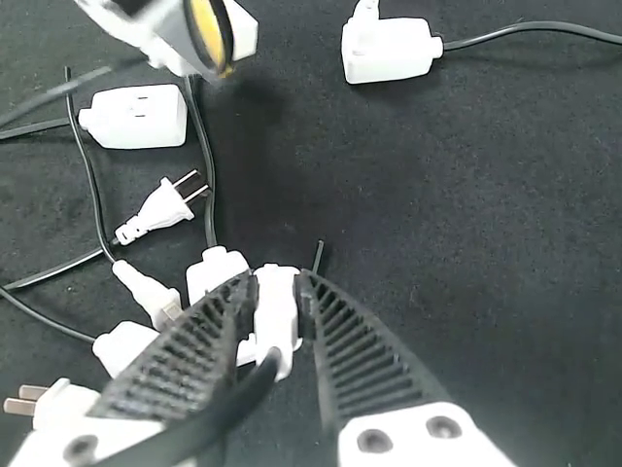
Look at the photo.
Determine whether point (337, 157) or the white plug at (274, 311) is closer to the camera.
The white plug at (274, 311).

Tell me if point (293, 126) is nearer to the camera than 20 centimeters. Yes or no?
No.

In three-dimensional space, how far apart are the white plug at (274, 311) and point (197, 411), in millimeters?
About 41 millimeters.

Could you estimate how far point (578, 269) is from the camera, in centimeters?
About 21 centimeters.

